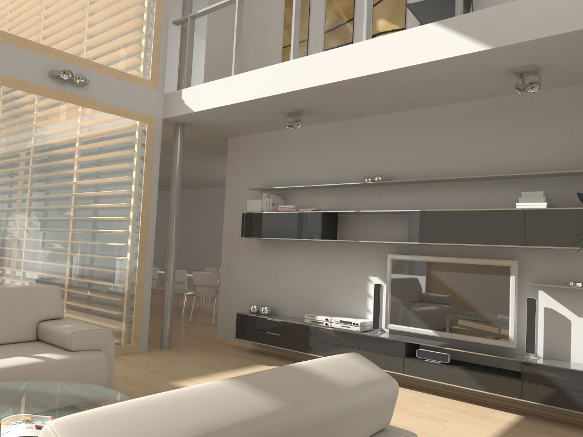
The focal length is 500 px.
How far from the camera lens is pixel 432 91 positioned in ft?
14.7

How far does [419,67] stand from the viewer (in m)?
3.92

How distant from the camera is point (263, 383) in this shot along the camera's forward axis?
1.51 metres

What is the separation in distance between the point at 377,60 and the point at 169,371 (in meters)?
3.45

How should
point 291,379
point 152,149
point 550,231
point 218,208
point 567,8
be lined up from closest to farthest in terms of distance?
point 291,379 → point 567,8 → point 550,231 → point 152,149 → point 218,208

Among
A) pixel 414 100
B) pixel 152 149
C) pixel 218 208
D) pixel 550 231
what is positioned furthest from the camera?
pixel 218 208

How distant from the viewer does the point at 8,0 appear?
465 centimetres

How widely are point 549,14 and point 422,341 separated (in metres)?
2.84

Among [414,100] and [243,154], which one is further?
[243,154]

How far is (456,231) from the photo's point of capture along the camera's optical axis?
4384mm

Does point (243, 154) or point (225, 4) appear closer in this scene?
point (225, 4)

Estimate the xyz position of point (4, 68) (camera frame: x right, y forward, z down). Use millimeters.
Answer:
(-2626, 4615, -1371)

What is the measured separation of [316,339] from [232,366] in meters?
0.93

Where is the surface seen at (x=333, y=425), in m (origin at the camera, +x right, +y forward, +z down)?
(0.13, 1.57, 0.64)

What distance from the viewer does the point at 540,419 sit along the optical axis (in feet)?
13.1

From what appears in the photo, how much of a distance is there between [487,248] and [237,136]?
3.57 metres

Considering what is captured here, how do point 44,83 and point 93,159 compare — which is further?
point 93,159

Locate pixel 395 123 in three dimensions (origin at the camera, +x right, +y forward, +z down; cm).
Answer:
(107, 519, -97)

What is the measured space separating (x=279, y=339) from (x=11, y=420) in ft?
11.5

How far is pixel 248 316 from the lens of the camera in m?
5.90

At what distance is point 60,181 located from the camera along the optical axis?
502cm

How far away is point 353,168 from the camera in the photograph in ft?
18.0

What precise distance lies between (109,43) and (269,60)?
196 cm
